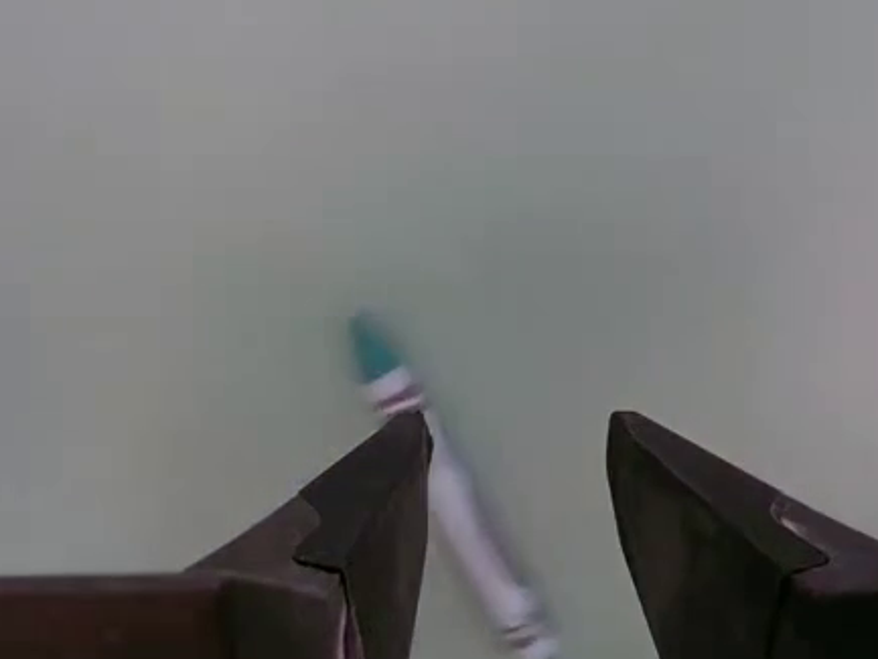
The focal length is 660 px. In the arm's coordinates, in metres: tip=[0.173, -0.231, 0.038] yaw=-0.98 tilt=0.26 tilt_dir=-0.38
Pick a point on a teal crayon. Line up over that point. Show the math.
Teal crayon: at (443, 505)
Spot straight below the gripper: (471, 388)
Offset right in the picture ≈ -0.006 m
Offset up in the picture ≈ -0.027 m
Picture right, in the arm's axes = (cos(yaw), sin(yaw)) = (cos(-0.98), sin(-0.98)) = (0.557, -0.830)
Picture up, in the arm's axes = (-sin(yaw), cos(yaw)) = (0.830, 0.557)
Move = offset right × picture right + offset up × picture up = -0.006 × (0.557, -0.830) + (-0.027) × (0.830, 0.557) = (-0.026, -0.010) m
Target = tip + move = (0.173, -0.231) + (-0.026, -0.010) = (0.147, -0.241) m
Distance to move = √((-0.026)² + (-0.010)²) = 0.028 m
Lined up to begin with (within 0.02 m)? 0.028 ≥ 0.02, so no
